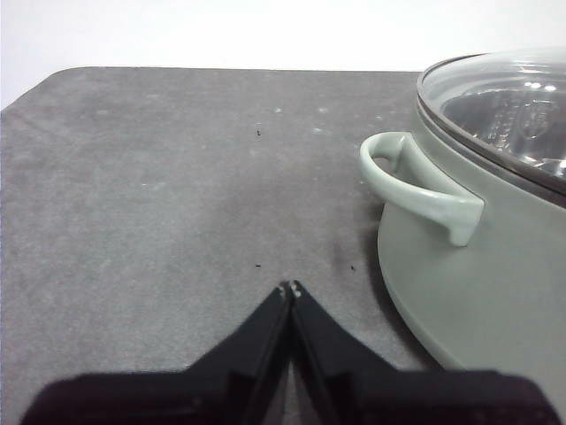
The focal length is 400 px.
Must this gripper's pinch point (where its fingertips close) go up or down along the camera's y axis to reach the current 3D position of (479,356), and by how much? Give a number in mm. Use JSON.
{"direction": "down", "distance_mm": 41}

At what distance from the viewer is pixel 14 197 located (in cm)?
37.5

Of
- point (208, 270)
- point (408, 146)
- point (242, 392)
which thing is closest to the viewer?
point (242, 392)

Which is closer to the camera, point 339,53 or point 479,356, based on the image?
point 479,356

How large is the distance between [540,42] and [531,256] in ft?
2.643

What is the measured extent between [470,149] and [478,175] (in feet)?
0.039

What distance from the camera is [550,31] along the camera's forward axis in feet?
2.499

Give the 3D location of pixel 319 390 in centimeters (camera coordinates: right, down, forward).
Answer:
(0.6, 3.4, 7.7)

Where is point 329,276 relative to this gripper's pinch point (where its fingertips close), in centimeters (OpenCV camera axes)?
(3.0, 2.2, 17.3)

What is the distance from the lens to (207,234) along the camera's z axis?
1.120ft

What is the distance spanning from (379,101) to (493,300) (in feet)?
1.615

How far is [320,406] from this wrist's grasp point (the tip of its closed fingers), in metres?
0.056

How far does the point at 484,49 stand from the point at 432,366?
2.378ft

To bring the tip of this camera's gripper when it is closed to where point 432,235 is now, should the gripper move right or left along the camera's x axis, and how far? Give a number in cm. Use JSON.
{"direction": "right", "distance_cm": 7.0}

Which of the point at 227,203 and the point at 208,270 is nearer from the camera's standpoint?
the point at 208,270

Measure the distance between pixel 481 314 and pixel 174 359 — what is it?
0.173m

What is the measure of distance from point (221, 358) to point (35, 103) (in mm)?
622

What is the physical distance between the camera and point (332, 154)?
47.1 cm

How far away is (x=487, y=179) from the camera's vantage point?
16.4 cm

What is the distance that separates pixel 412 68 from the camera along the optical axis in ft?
2.568

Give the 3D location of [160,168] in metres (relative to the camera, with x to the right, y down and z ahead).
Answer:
(-0.138, -0.047, 0.429)

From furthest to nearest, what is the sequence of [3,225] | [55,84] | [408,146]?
[55,84] → [3,225] → [408,146]

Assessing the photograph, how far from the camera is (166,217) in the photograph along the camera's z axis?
35.8 centimetres

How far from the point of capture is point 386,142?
0.219 meters

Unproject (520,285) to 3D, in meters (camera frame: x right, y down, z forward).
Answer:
(0.094, 0.030, 0.165)

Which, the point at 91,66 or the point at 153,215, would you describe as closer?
the point at 153,215

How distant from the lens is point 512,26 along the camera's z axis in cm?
75.0
